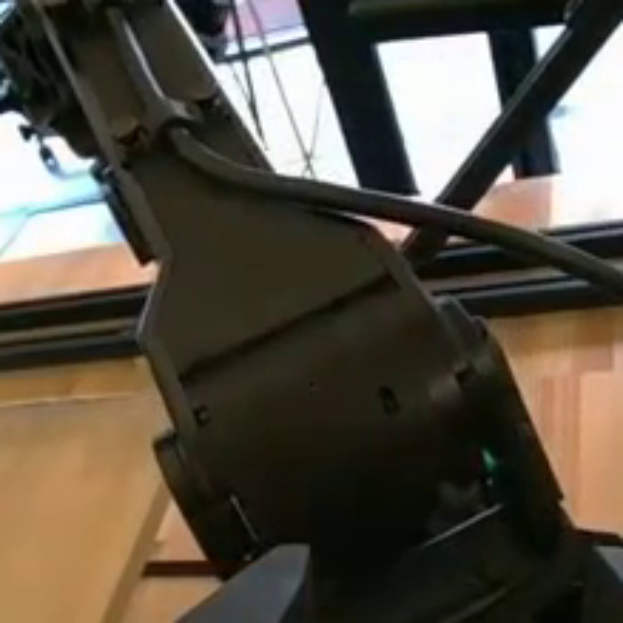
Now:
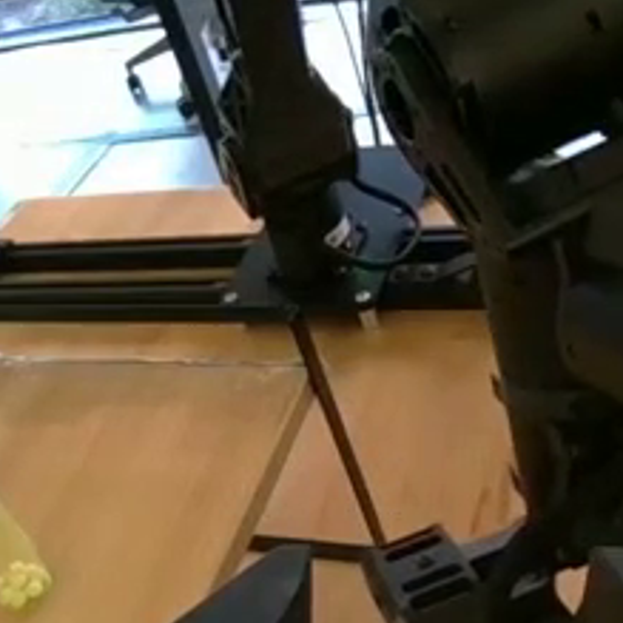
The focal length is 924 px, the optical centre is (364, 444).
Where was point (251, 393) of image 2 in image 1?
[148, 418]
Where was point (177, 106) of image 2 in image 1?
[91, 173]
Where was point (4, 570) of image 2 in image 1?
out of view
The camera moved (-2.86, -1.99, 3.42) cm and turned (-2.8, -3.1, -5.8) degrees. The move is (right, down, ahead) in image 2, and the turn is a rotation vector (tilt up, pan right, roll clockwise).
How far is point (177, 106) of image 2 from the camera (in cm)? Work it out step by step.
In image 1: (91, 173)
Lens distortion: small
With the camera's turn undone = (91, 173) rotated by (2.8, 3.1, 5.8) degrees = (171, 103)
Shift in x = 171 - 177 = -6 px, too small to triangulate
Depth by eye ≈ 314.0 cm
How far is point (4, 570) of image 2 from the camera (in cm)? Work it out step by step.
In image 1: out of view, so can't triangulate
Depth by eye ≈ 34.8 cm
